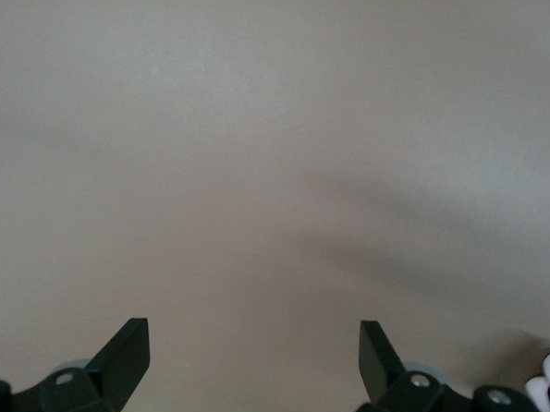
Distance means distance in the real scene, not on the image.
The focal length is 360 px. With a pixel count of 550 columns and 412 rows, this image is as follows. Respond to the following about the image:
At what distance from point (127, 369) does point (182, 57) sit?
0.455m

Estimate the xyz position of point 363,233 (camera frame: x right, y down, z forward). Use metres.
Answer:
(0.131, 0.040, 0.530)

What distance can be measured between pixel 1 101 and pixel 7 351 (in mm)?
420

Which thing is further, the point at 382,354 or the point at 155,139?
the point at 155,139

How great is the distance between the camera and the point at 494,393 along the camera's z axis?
3.79 inches

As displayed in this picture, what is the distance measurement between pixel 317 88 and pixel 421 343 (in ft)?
1.389

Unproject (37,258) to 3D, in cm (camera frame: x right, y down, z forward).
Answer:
(-38.2, 8.4, 57.3)

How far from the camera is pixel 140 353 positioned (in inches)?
5.67

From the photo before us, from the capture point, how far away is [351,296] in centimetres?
55.2

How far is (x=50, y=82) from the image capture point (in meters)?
0.512

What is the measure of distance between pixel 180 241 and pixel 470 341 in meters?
0.479

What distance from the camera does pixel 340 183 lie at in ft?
1.696

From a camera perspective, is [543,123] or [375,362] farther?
[543,123]

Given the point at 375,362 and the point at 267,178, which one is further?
the point at 267,178

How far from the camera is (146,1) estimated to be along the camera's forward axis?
0.480 metres

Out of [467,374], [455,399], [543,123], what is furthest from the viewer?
[467,374]

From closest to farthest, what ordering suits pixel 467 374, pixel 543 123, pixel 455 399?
pixel 455 399 → pixel 543 123 → pixel 467 374

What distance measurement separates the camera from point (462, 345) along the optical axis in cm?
55.8

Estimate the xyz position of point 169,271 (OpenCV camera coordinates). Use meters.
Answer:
(-0.166, 0.102, 0.562)

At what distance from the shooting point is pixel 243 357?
1.928ft

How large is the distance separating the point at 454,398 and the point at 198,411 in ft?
2.040

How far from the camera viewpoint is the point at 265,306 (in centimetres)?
56.5

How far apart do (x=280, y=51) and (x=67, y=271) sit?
0.473 m
